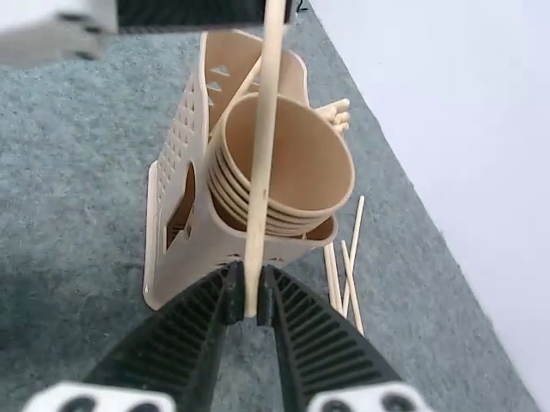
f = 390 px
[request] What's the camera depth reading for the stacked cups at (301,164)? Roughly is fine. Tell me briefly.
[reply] 24 cm, roughly.
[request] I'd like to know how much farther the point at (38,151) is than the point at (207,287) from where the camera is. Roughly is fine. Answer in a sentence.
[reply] My estimate is 21 cm.
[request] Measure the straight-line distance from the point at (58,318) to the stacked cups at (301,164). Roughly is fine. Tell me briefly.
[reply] Around 20 cm, point to point.
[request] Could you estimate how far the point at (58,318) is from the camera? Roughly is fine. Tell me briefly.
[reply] 28 cm or so.
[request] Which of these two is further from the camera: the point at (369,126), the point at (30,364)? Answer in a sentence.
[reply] That's the point at (369,126).
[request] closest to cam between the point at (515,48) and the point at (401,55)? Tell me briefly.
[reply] the point at (515,48)
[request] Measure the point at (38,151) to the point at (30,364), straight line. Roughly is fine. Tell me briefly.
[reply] 17 cm or so.
